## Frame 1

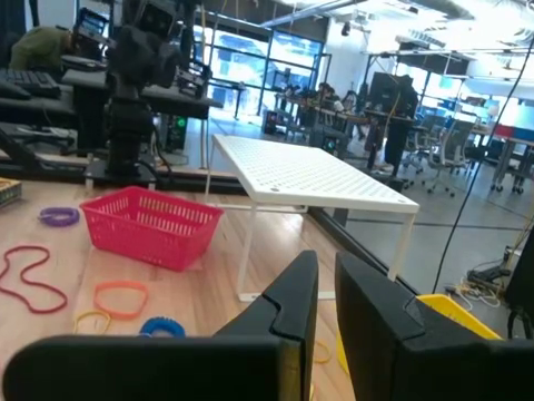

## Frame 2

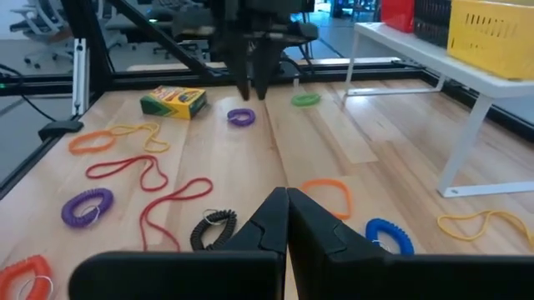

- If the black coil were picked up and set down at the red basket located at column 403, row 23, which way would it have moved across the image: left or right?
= right
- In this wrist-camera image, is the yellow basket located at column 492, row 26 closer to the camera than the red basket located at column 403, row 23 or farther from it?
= closer
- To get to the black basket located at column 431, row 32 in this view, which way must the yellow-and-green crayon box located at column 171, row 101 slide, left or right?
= right
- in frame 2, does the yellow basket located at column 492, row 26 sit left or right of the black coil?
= right
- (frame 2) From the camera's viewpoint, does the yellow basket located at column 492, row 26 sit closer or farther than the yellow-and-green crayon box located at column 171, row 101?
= closer
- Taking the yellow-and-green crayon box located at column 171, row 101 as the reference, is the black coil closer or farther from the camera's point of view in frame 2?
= closer
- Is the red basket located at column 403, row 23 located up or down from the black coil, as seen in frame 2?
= up
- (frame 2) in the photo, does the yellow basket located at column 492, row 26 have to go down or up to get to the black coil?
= down
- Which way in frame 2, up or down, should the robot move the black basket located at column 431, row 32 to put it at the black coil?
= down
